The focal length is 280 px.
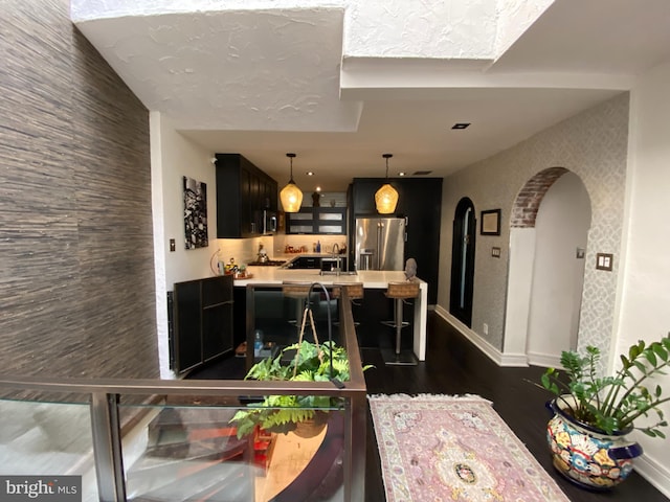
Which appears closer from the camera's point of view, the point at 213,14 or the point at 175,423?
the point at 175,423

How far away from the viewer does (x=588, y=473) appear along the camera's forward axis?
1.69m

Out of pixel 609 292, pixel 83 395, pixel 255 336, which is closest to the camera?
pixel 83 395

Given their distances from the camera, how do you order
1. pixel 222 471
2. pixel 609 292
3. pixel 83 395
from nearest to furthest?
pixel 83 395 → pixel 222 471 → pixel 609 292

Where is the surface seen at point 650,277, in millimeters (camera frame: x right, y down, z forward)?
(2008, 170, 1812)

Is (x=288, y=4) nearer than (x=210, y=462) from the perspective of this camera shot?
No

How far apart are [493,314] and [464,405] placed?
1440mm

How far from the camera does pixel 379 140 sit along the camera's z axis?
10.2 ft

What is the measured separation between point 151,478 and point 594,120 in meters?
3.46

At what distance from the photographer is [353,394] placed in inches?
33.0

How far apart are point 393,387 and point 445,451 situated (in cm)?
82

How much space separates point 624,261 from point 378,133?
86.8 inches

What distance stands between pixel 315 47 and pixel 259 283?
7.51 ft

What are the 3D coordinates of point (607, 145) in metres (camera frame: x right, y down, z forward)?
(2.02, -0.78, 2.11)

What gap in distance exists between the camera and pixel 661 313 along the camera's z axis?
1.75m

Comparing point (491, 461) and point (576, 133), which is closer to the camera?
point (491, 461)

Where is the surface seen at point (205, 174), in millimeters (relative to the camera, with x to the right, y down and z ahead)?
(-1593, -948, 3508)

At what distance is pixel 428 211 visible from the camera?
5355 mm

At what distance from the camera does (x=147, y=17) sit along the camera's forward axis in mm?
1709

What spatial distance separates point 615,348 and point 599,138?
1.56m

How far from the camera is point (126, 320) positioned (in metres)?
2.27

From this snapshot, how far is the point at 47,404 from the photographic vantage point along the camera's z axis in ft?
3.30

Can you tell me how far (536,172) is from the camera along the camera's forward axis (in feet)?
9.32
